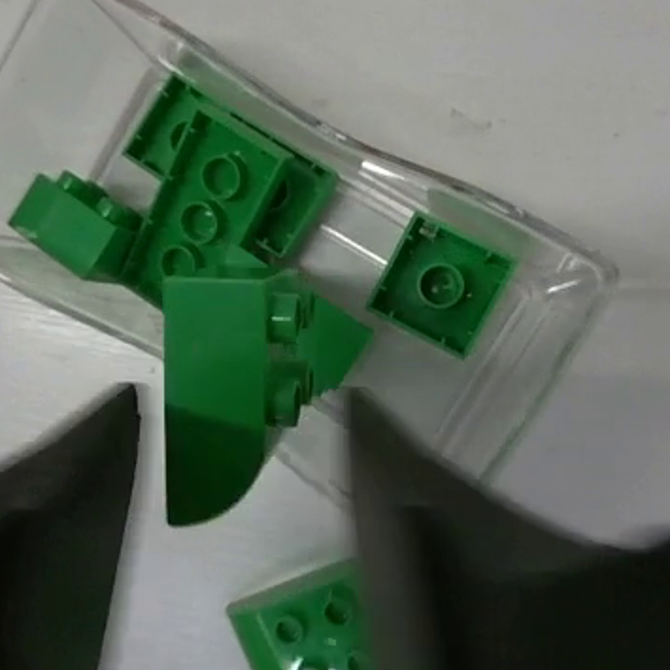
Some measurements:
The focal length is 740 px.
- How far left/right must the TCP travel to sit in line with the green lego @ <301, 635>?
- 0.015 m to the right
